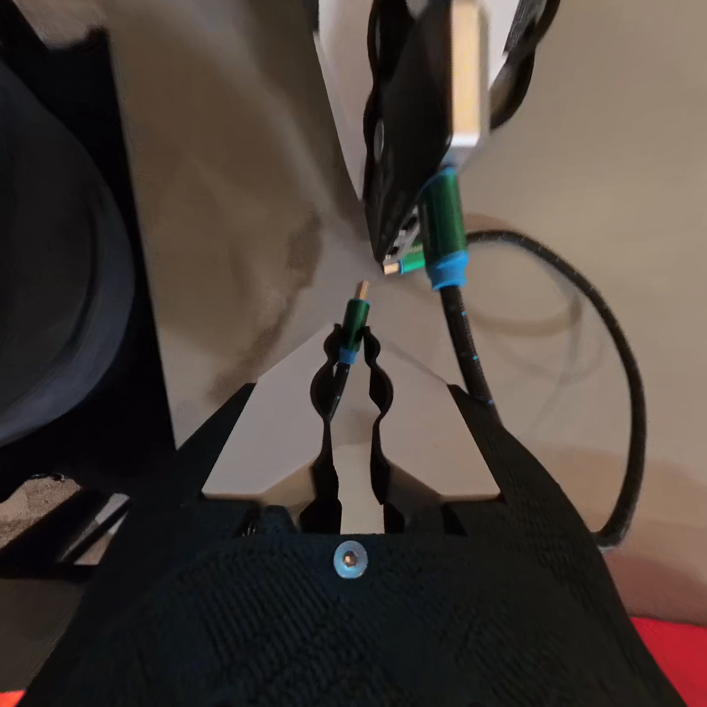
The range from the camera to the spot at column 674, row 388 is 8 inches.
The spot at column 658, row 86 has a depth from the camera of 7 inches.
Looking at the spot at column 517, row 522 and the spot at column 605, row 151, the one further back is the spot at column 605, row 151.
